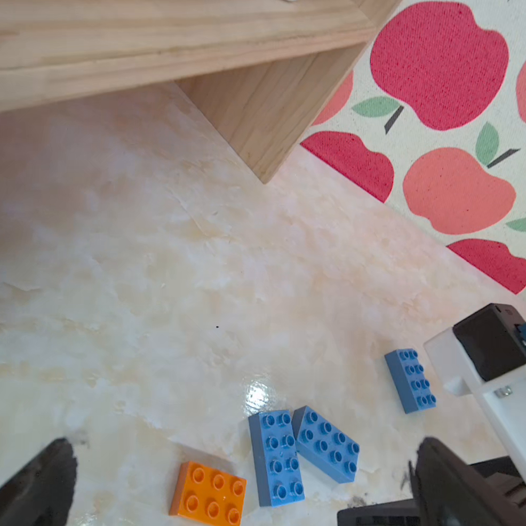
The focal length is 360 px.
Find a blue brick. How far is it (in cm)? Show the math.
Location: (277, 470)
Edge pixels: (254, 461), (296, 456)
Size in the image = sqrt((296 - 254)^2 + (461 - 456)^2) = 42 px
Real size ≈ 3.5 cm
Distance = focal length * real size / size in the image = 360 * 3.5 / 42 = 30.0 cm
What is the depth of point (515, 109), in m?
0.516
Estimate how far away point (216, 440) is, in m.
0.295
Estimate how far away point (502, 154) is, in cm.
56.0
